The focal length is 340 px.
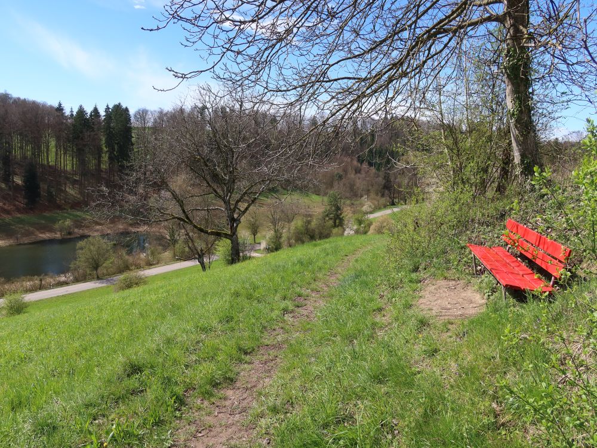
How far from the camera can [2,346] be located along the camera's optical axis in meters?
5.72

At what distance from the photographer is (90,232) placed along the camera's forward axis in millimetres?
44875

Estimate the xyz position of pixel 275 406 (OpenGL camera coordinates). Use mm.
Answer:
(-213, -1694, -3115)

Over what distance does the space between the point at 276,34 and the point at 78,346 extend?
495 cm

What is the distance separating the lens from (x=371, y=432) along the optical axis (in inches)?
96.7

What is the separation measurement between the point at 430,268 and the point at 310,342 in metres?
2.85

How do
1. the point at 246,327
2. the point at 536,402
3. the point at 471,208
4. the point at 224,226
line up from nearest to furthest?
1. the point at 536,402
2. the point at 246,327
3. the point at 471,208
4. the point at 224,226

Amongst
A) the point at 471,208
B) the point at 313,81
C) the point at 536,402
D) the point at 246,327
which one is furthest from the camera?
the point at 471,208

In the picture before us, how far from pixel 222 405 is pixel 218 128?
1346cm

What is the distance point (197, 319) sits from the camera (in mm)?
5023

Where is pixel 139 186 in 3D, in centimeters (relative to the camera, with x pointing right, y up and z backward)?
(-746, 176, -1578)

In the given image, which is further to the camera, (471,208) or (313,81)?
(471,208)

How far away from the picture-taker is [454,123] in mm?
8398

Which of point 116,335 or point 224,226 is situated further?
point 224,226

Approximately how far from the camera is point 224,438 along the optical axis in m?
2.90

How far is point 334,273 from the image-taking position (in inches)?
318

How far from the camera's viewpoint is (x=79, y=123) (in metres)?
51.2

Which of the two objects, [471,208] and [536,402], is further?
[471,208]

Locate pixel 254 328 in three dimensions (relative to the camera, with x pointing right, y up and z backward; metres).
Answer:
(-0.64, -1.52, -4.87)

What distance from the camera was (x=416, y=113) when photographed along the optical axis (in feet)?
14.4

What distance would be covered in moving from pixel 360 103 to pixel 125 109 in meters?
63.6

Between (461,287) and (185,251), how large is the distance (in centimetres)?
2834

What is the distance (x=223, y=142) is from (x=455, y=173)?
27.4ft
